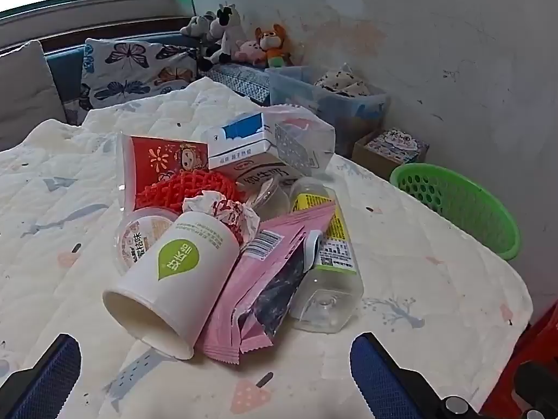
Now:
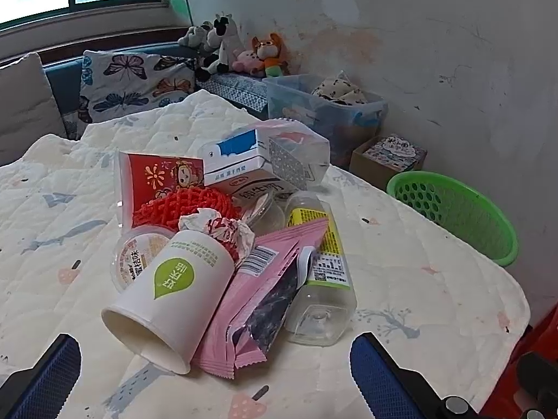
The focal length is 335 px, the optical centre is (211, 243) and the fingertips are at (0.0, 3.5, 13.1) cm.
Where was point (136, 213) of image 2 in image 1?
[139, 195]
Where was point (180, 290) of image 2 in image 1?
[184, 272]
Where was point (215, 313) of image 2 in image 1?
[220, 297]
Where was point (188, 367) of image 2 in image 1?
[191, 352]
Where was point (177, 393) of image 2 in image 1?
[179, 380]
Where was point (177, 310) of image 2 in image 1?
[181, 292]
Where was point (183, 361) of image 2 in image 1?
[186, 345]
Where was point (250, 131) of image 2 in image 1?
[256, 114]
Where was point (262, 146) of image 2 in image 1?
[268, 130]
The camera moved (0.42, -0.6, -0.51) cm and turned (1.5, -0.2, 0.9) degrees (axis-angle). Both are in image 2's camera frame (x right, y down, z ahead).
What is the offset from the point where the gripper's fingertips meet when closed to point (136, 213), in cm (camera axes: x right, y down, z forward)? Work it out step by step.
In image 1: (139, 195)
Lens distortion: small
Corrected for the turn = (139, 195) rotated by (-1.5, 0.2, -0.9) degrees = (140, 205)
Parallax in y = 205 - 213 = -8 px, too small to triangulate
Depth by eye ≈ 29.3 cm
Right of the camera ≈ -6.7 cm
Down from the camera ≈ -2.7 cm
From the fingertips = (right, down, depth) - fingertips = (-6.7, -2.7, 29.3) - (0.0, 3.5, 13.1) = (-6.7, -6.2, 16.2) cm
Is that point where the fingertips would close? no
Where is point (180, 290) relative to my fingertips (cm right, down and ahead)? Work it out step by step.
In image 1: (184, 272)
Lens distortion: small
Corrected for the turn = (184, 272) rotated by (-1.5, 0.2, -0.9) degrees = (186, 281)
Parallax in y = 281 - 290 = -9 px, too small to triangulate
Depth by eye ≈ 19.8 cm
Right of the camera = (x - centre x) * depth / focal length = (180 - 211) * 19.8 / 335 = -1.8 cm
Down from the camera = (y - centre y) * depth / focal length = (290 - 243) * 19.8 / 335 = 2.8 cm
From the fingertips = (right, down, depth) - fingertips = (-1.8, 2.8, 19.8) - (0.0, 3.5, 13.1) = (-1.8, -0.7, 6.7) cm
Is that point where the fingertips would close? no
